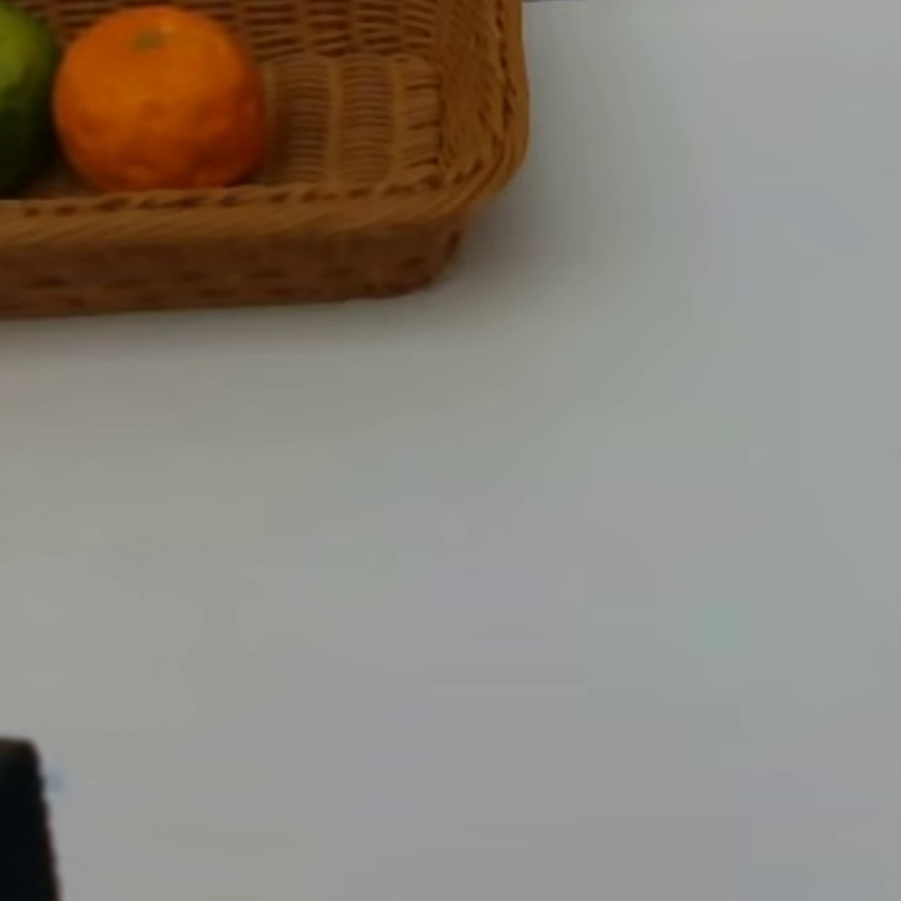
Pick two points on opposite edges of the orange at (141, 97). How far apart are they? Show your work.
Real size ≈ 7.2 cm
Opposite edges: (54, 97), (264, 97)
Apparent size = 264 − 54 = 210 px
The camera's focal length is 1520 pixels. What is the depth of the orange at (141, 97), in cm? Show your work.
Depth = focal length × real size ÷ apparent size = 1520 × 7.2 ÷ 210 = 52.1 cm
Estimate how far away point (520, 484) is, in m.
0.49
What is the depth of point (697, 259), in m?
0.56
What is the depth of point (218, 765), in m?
0.42
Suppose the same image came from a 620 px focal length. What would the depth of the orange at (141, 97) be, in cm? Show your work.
Depth = focal length × real size ÷ apparent size = 620 × 7.2 ÷ 210 = 21.3 cm
